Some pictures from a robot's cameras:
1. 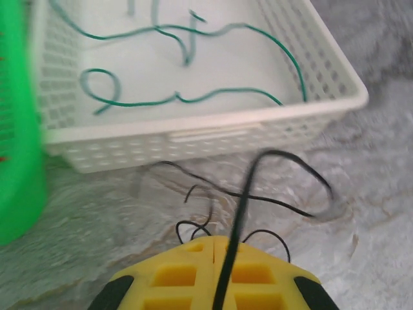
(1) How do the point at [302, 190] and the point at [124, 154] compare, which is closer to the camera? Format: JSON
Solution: {"answer": "point at [124, 154]"}
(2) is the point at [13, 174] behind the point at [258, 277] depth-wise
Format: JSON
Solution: {"answer": true}
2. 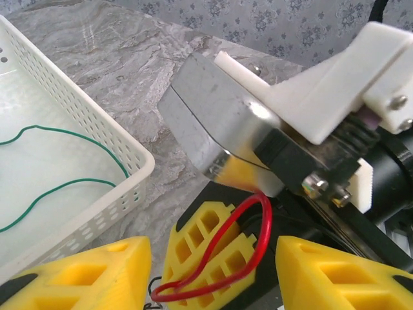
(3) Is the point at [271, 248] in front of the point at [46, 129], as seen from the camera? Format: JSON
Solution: {"answer": true}
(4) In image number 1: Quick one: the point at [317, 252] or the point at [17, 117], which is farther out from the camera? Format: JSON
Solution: {"answer": "point at [317, 252]"}
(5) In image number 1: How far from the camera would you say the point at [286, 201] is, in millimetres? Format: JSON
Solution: {"answer_mm": 238}
